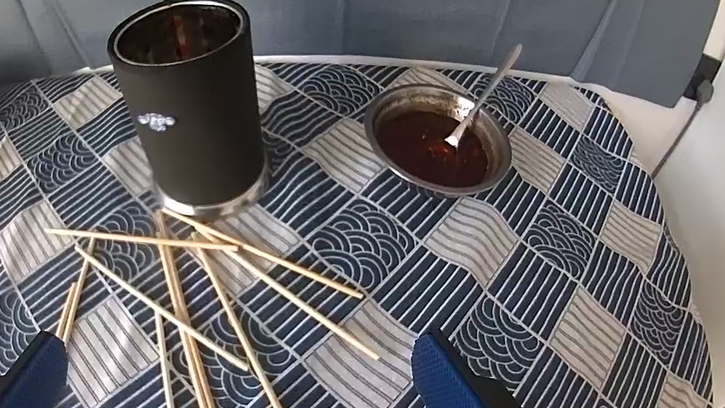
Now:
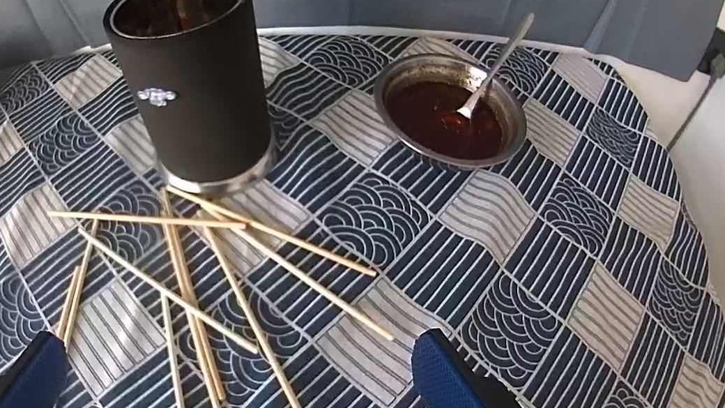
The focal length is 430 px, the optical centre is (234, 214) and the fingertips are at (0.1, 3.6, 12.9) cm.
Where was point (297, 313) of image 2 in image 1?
[286, 332]
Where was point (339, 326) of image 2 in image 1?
[327, 346]
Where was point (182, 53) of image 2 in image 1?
[182, 80]
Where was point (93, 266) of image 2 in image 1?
[89, 283]
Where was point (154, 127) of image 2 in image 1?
[152, 151]
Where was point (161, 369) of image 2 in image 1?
[154, 384]
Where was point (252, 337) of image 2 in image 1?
[243, 355]
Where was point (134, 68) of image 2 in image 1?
[135, 93]
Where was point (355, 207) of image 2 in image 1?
[343, 232]
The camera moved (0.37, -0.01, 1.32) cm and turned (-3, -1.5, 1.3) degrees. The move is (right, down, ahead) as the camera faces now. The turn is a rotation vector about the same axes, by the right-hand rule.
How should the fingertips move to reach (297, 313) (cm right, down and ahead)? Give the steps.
Same point in image 1: (286, 332)
Lens distortion: small
Without the rotation = (286, 332) rotated by (3, 1.5, -1.3) degrees = (299, 307)
Parallax in y = 307 - 313 = -6 px, too small to triangulate
Depth ≈ 30.5 cm
Right of the camera ≈ 4.6 cm
Down from the camera ≈ 7.1 cm
Offset = (right, down, depth) - fingertips = (4.6, 7.1, 30.5) - (0.1, 3.6, 12.9) = (4.5, 3.5, 17.6) cm
Would the fingertips close on that exact spot? no
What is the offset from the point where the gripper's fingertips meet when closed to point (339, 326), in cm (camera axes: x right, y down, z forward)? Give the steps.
Same point in image 1: (327, 346)
Lens distortion: small
Without the rotation = (327, 346) rotated by (3, 1.5, -1.3) degrees = (340, 320)
Parallax in y = 320 - 326 = -6 px, too small to triangulate
Depth ≈ 29.3 cm
Right of the camera ≈ 7.5 cm
Down from the camera ≈ 8.0 cm
Offset = (right, down, depth) - fingertips = (7.5, 8.0, 29.3) - (0.1, 3.6, 12.9) = (7.4, 4.4, 16.4) cm
Would the fingertips close on that exact spot? no
